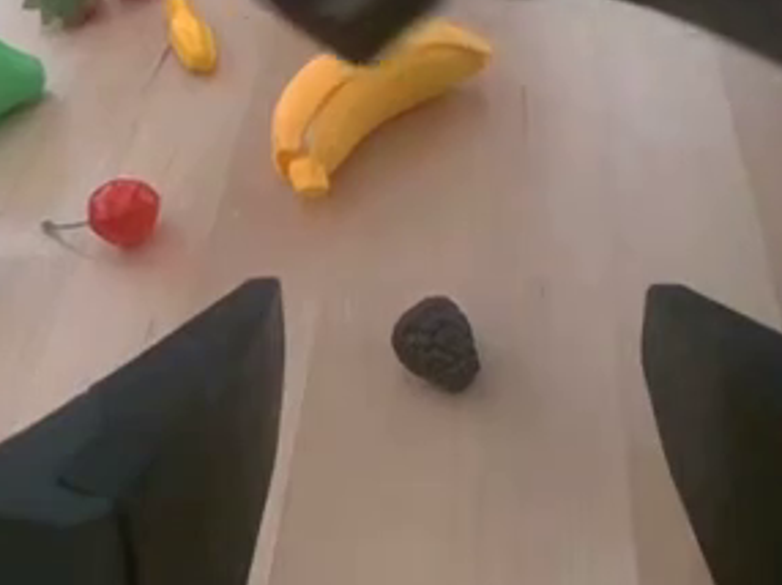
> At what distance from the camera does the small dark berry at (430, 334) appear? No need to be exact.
Roughly 257 mm.
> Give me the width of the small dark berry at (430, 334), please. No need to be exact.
Roughly 27 mm.
